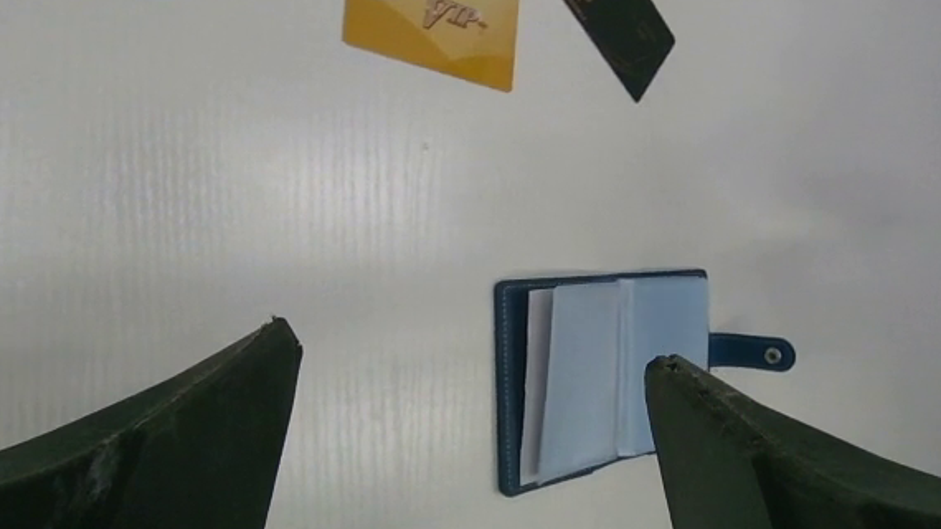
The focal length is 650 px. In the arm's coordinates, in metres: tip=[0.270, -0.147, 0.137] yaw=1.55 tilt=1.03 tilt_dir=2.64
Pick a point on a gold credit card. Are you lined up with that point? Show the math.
Gold credit card: at (428, 7)
Where the gripper would land if it went straight down: (287, 335)
Error right in the image ≈ 0.060 m
Error up in the image ≈ 0.138 m
Image right, in the arm's axes = (cos(yaw), sin(yaw)) = (cos(1.55), sin(1.55)) = (0.021, 1.000)
Image up, in the arm's axes = (-sin(yaw), cos(yaw)) = (-1.000, 0.021)
Move = error right × image right + error up × image up = 0.060 × (0.021, 1.000) + 0.138 × (-1.000, 0.021) = (-0.137, 0.063) m
Target = tip + move = (0.270, -0.147) + (-0.137, 0.063) = (0.133, -0.084) m
Distance to move = √((-0.137)² + 0.063²) = 0.151 m
Lined up (within 0.02 m)? 0.151 ≥ 0.02, so no
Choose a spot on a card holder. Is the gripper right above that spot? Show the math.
Card holder: at (659, 308)
Where the gripper would land if it went straight down: (287, 335)
Error right in the image ≈ 0.203 m
Error up in the image ≈ 0.005 m
Image right, in the arm's axes = (cos(yaw), sin(yaw)) = (cos(1.55), sin(1.55)) = (0.021, 1.000)
Image up, in the arm's axes = (-sin(yaw), cos(yaw)) = (-1.000, 0.021)
Move = error right × image right + error up × image up = 0.203 × (0.021, 1.000) + 0.005 × (-1.000, 0.021) = (-0.001, 0.203) m
Target = tip + move = (0.270, -0.147) + (-0.001, 0.203) = (0.269, 0.056) m
Distance to move = √((-0.001)² + 0.203²) = 0.203 m
Lined up (within 0.02 m)? 0.203 ≥ 0.02, so no
